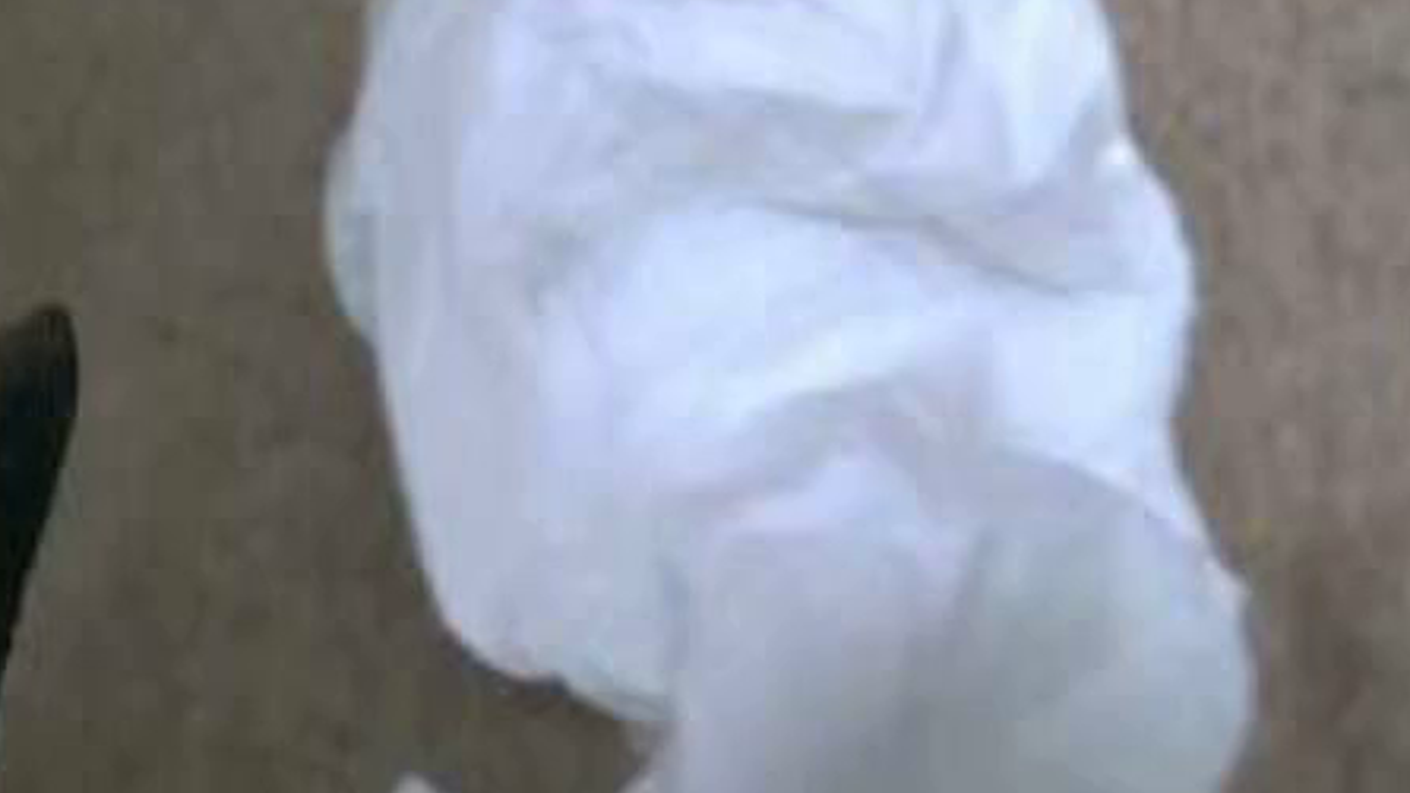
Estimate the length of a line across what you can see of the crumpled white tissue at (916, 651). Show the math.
Physical size ≈ 7.1 cm
Endpoints: (446, 622), (1254, 672)
Size in pixels = √((1254 − 446)² + (672 − 622)²) = 810 px
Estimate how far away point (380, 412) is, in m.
0.151
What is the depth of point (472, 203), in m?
0.144
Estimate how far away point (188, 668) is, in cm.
14.5
